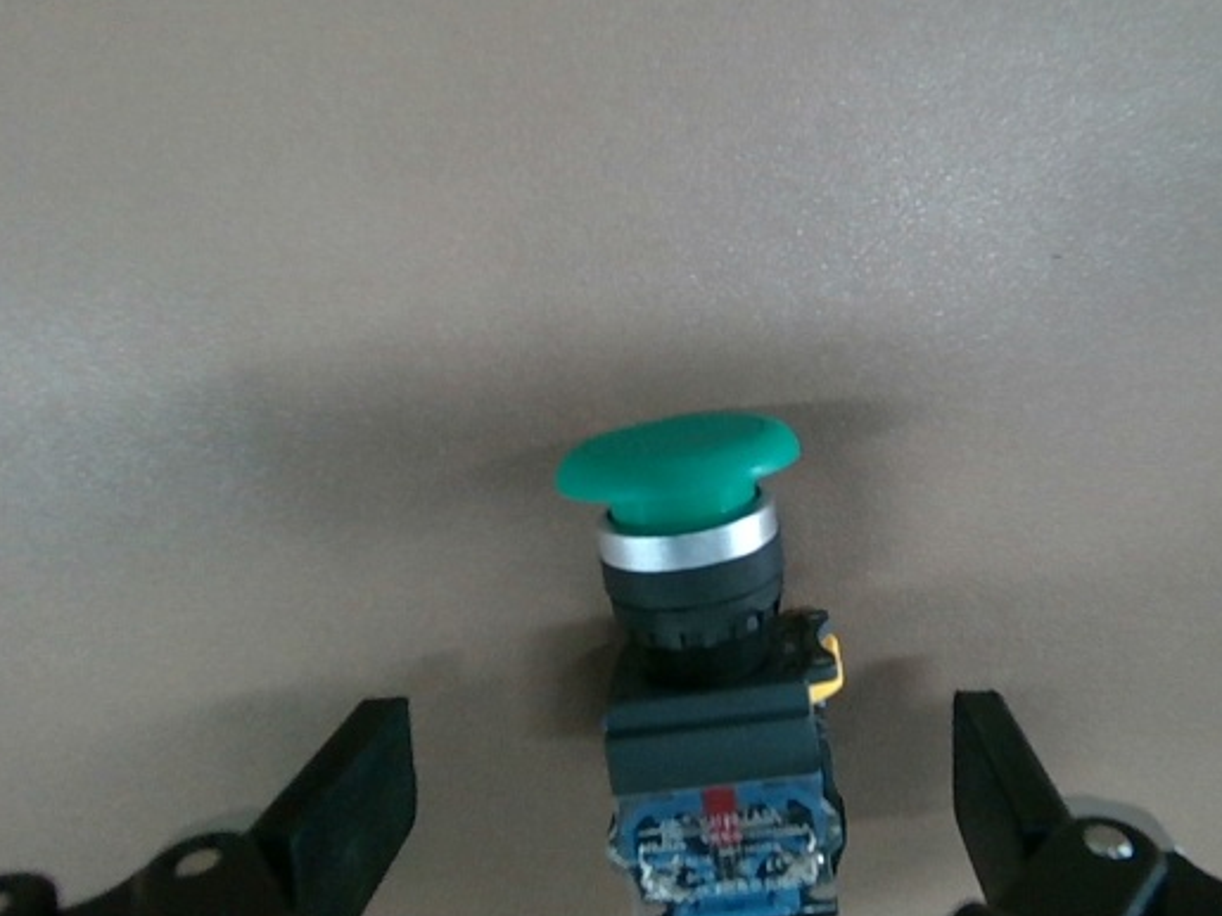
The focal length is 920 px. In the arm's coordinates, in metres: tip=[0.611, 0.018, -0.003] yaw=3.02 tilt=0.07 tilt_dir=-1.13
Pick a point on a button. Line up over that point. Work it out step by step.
Button: pixel (691, 613)
Spot straight below the gripper: (682, 710)
Gap right in the picture ≈ 0.004 m
Gap up in the picture ≈ 0.025 m
Picture right, in the arm's axes = (cos(yaw), sin(yaw)) = (cos(3.02), sin(3.02)) = (-0.993, 0.121)
Picture up, in the arm's axes = (-sin(yaw), cos(yaw)) = (-0.121, -0.993)
Move = gap right * picture right + gap up * picture up = 0.004 * (-0.993, 0.121) + 0.025 * (-0.121, -0.993) = (-0.007, -0.024) m
Target = tip + move = (0.611, 0.018) + (-0.007, -0.024) = (0.604, -0.006) m
Length of the move = sqrt((-0.007)^2 + (-0.024)^2) = 0.025 m
Lined up before the move (within 0.02 m)? 0.025 >= 0.02, so no
